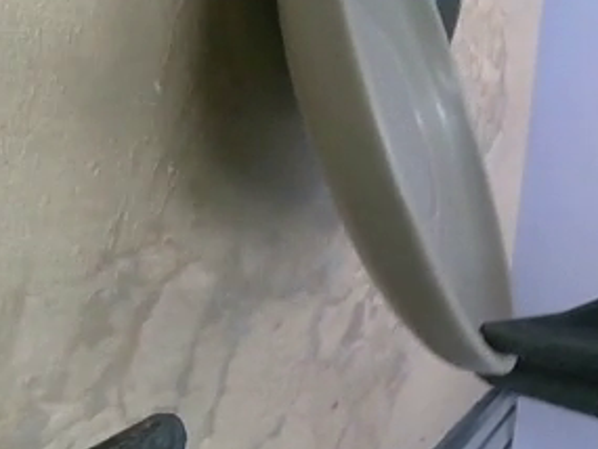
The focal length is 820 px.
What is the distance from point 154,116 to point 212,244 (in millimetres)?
42

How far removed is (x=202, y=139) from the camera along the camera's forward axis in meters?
0.219

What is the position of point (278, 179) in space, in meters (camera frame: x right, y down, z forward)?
(-0.006, -0.013, 0.255)

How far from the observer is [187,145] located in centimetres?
21.4

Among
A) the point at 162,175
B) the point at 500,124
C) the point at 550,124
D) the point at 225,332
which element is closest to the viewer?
the point at 162,175

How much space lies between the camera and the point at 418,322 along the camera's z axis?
18.4cm

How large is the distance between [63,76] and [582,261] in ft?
1.569

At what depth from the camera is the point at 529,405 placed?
61.6cm

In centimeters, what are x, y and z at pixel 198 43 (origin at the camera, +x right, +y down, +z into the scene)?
(-2.4, -4.4, 21.3)

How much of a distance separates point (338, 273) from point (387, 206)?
0.446ft

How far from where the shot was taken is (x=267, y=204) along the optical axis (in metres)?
0.252

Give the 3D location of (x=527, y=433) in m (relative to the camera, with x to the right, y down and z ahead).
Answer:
(0.180, 0.165, 0.619)

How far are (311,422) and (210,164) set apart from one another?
11.9cm

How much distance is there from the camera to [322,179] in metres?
0.282

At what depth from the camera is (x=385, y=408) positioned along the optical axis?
0.368 metres

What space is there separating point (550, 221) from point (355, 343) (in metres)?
0.307

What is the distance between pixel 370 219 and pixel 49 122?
6.5 cm

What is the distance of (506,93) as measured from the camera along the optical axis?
492 millimetres

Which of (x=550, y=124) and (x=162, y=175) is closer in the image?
(x=162, y=175)

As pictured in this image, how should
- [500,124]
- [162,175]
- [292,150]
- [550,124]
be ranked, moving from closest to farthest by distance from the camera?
[162,175] < [292,150] < [500,124] < [550,124]

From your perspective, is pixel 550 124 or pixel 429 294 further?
pixel 550 124

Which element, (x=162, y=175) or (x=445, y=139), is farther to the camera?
(x=445, y=139)

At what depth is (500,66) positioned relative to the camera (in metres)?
0.473
